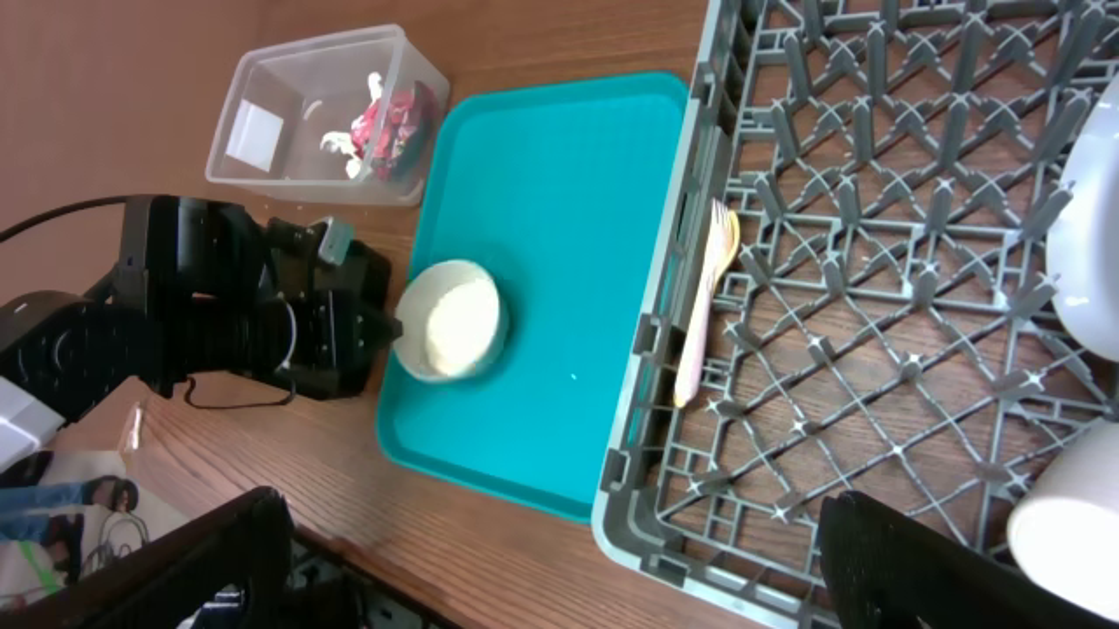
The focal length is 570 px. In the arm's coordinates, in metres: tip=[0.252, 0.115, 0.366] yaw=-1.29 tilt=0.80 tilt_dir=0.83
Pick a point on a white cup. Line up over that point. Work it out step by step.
White cup: pixel (1062, 526)
Going straight down, the gripper lands at: (794, 462)
Gap right in the image ≈ 0.122 m
Gap up in the image ≈ -0.023 m
Image right, in the arm's axes = (cos(yaw), sin(yaw)) = (cos(-1.29), sin(-1.29)) = (0.277, -0.961)
Image up, in the arm's axes = (-sin(yaw), cos(yaw)) = (0.961, 0.277)
Move = gap right · image right + gap up · image up = 0.122 · (0.277, -0.961) + (-0.023) · (0.961, 0.277) = (0.012, -0.124) m
New position = tip + move = (0.252, 0.115) + (0.012, -0.124) = (0.264, -0.009) m
Distance to move = √(0.012² + (-0.124)²) = 0.125 m
Lined up before the move (within 0.02 m)? 0.125 ≥ 0.02, so no
